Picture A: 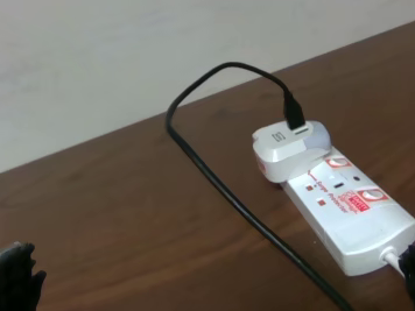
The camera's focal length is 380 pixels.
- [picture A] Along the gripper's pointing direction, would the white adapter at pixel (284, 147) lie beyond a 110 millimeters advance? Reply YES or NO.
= YES.
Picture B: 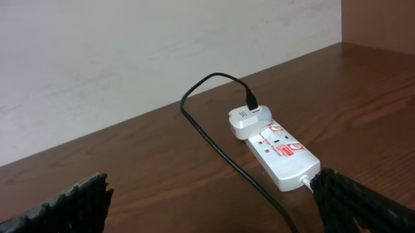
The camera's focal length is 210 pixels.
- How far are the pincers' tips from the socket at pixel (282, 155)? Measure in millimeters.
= 228
